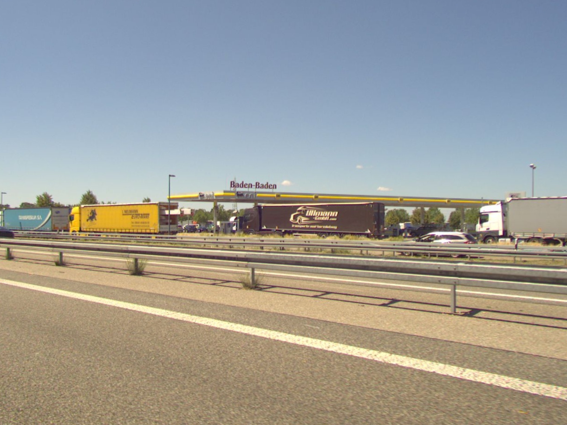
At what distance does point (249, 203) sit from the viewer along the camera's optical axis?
68.2 metres

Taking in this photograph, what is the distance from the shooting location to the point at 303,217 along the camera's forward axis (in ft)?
163

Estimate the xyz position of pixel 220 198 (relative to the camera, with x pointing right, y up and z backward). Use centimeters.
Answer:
(-792, 165, -5726)

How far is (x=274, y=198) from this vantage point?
60.0 metres

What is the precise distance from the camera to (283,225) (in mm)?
50944

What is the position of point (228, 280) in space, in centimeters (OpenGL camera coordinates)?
(-136, -160, -1122)

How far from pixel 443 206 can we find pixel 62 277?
74963 mm

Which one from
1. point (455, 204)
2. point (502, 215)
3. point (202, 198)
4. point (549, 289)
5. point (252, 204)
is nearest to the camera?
point (549, 289)

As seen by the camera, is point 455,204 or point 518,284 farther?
point 455,204

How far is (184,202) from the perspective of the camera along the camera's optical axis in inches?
2410

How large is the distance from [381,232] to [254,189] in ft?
62.4

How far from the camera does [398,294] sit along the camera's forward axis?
30.5 feet

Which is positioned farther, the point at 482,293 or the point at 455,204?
the point at 455,204

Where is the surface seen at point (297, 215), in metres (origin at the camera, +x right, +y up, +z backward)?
(1.40, -0.28, -50.24)

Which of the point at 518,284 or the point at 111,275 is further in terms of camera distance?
the point at 111,275

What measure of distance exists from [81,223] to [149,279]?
44.6 metres

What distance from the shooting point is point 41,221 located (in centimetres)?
5737

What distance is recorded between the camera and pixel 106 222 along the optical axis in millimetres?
48284

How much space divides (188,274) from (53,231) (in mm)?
51511

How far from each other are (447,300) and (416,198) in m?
63.2

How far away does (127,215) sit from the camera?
152 feet

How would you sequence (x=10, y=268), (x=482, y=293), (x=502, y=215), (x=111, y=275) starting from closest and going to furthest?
(x=482, y=293), (x=111, y=275), (x=10, y=268), (x=502, y=215)

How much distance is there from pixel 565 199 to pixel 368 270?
119ft
